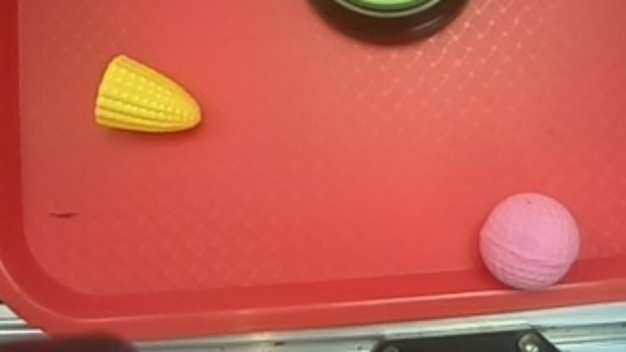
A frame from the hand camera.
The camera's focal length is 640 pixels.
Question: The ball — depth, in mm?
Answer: 284 millimetres

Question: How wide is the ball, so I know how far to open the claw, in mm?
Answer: 46 millimetres

